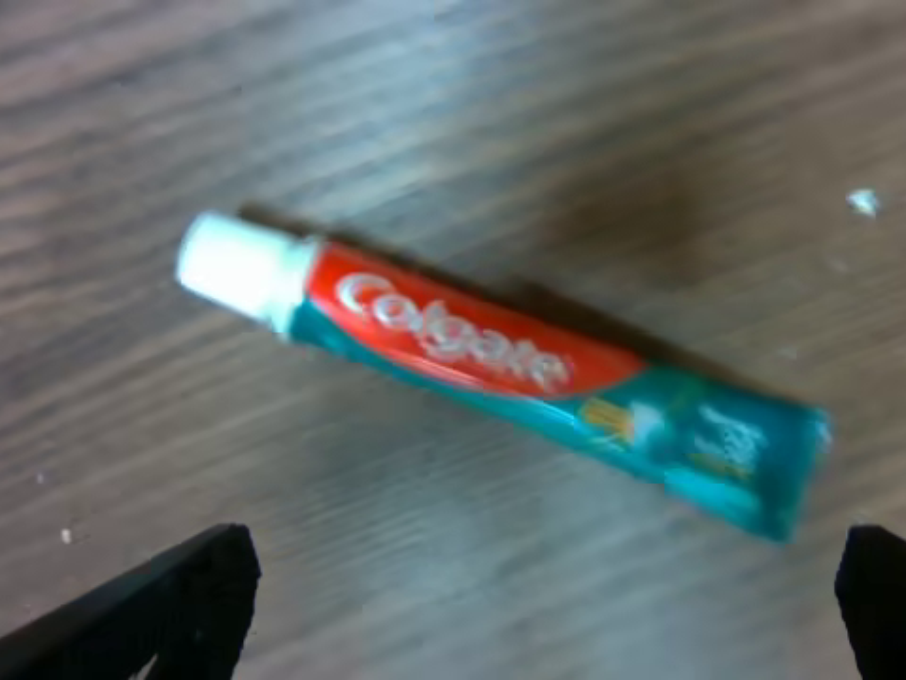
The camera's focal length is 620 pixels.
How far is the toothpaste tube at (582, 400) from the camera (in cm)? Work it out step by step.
Physical span: about 14.3 cm
Edge pixels: (179, 260), (807, 478)
Span in pixels = sqrt((807 - 179)^2 + (478 - 260)^2) = 665 px
Depth = focal length * physical span / span in pixels = 620 * 14.3 / 665 = 13.3 cm
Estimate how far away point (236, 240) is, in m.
0.12
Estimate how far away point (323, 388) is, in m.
0.14
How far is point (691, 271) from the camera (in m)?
0.14
